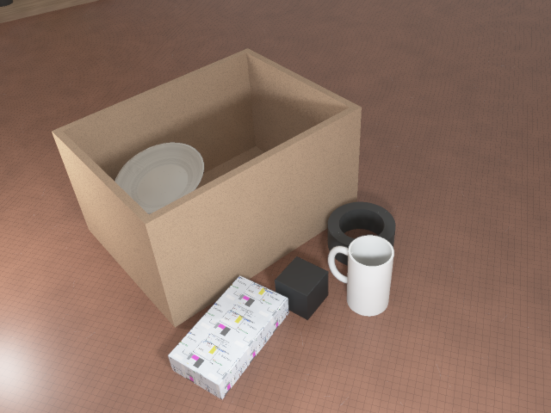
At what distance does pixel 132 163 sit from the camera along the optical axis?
3.308ft

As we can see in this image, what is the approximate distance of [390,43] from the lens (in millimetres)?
1562

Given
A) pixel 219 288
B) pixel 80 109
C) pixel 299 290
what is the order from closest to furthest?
pixel 299 290 → pixel 219 288 → pixel 80 109

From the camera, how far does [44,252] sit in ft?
3.38

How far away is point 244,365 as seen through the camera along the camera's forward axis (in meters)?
0.82

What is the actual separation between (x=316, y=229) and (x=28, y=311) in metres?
0.50

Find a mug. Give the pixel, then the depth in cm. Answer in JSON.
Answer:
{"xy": [366, 279], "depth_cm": 83.0}

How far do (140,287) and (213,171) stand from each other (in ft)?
1.05

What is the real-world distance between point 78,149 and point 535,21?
133.8cm

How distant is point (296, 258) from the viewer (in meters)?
0.90

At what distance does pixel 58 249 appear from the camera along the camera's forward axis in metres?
1.03

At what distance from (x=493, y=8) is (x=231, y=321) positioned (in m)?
1.34

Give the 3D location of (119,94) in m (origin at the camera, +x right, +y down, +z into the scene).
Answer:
(-0.392, -0.282, 1.441)

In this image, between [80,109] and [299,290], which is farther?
[80,109]

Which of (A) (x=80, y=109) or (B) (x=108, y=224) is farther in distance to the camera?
(A) (x=80, y=109)

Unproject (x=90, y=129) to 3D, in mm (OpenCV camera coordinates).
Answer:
(-307, -128, 954)

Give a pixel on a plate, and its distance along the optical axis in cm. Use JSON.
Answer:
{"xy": [161, 175], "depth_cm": 99.8}

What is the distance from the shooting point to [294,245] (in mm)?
993

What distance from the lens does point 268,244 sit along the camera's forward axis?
942 millimetres
